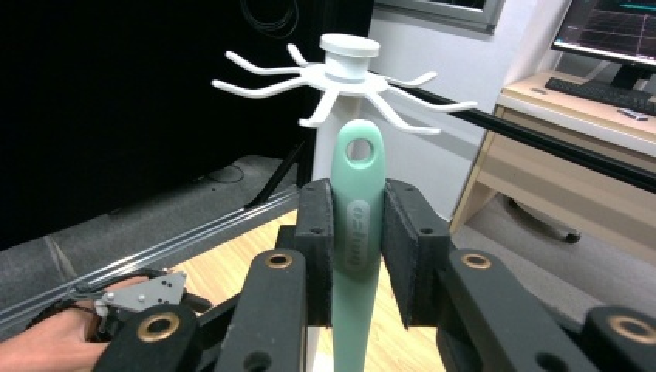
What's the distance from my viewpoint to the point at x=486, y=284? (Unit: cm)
about 6.2cm
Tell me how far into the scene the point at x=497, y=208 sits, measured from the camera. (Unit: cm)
about 189.8cm
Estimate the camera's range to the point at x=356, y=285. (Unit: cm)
about 12.6cm
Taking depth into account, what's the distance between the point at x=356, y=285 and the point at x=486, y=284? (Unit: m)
about 0.069m
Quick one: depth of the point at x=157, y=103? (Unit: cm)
about 130.3cm
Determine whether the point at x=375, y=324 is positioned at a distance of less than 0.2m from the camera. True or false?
false
